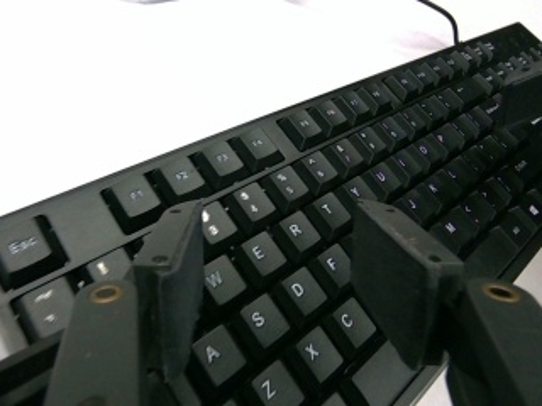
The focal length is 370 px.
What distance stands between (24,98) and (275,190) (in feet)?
0.388

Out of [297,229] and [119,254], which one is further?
[297,229]

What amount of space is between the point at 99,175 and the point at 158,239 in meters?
0.087

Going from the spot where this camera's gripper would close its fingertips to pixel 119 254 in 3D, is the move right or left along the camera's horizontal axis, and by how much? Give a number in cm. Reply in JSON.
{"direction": "left", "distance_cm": 5.1}

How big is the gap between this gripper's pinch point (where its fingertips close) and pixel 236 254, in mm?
26

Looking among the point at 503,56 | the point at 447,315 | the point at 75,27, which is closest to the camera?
the point at 447,315

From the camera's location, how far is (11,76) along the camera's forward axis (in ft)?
0.522

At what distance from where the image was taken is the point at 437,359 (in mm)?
77

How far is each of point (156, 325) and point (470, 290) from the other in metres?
0.058

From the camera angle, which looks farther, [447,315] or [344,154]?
[344,154]

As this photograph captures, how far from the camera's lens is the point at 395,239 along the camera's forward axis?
8.3 centimetres

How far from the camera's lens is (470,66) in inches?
10.28

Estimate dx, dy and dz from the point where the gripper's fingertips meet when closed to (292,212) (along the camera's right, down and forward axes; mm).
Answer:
(6, -4, 38)

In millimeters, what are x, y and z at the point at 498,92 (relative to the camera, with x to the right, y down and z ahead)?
(157, -77, 263)

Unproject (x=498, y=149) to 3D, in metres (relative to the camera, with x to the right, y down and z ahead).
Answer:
(0.132, -0.031, 0.221)

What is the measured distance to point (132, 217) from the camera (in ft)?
0.401

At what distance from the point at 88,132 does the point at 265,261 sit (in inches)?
3.86

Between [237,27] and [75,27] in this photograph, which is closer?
[75,27]

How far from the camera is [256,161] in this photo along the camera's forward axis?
153 mm

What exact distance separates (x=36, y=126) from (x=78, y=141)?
0.061ft

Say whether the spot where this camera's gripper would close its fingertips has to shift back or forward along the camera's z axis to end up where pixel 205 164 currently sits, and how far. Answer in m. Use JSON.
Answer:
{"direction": "forward", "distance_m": 0.031}

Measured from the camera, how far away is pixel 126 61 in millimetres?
187

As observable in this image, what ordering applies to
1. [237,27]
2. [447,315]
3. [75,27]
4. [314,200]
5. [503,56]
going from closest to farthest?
[447,315] → [314,200] → [75,27] → [237,27] → [503,56]

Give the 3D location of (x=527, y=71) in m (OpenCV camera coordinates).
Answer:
(0.108, -0.056, 0.162)

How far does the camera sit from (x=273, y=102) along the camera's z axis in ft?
0.687

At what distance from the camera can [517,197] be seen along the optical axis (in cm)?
21.2
